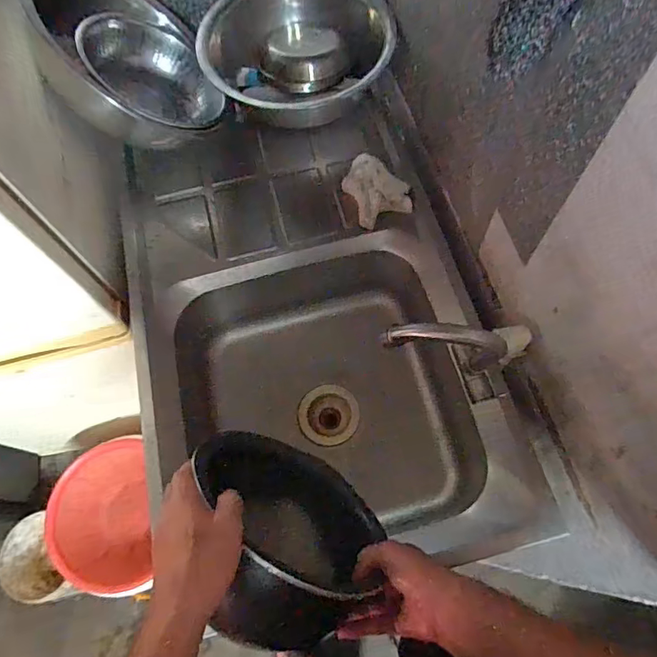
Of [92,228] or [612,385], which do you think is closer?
[612,385]

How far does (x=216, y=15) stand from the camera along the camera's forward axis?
0.853 m

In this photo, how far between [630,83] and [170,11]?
825 mm

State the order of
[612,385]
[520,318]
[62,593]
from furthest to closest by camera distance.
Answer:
[62,593], [520,318], [612,385]

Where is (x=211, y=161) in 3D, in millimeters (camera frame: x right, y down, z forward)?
(-211, -301, 854)

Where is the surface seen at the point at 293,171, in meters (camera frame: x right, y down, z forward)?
(-0.063, -0.280, 0.847)

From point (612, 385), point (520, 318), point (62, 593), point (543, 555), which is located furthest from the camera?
point (62, 593)

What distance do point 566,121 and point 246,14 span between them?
0.669m

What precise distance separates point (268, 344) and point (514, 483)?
46.9 cm

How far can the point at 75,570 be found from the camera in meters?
1.044

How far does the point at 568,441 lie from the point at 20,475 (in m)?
1.513

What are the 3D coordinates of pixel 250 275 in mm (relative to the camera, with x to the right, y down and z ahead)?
(-129, -88, 785)

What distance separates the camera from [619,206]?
0.396 m

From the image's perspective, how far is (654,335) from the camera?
0.395 m

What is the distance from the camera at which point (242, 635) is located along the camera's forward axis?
1.463 feet

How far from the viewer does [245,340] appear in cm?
87.1

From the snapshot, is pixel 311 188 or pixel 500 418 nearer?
pixel 500 418

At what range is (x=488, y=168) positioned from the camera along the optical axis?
24.63 inches

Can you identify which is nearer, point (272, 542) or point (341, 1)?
point (272, 542)

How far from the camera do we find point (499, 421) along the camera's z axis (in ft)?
2.109

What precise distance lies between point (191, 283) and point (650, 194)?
616mm

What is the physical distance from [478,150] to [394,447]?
1.625 feet

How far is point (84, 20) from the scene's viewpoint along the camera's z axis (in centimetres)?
73.0
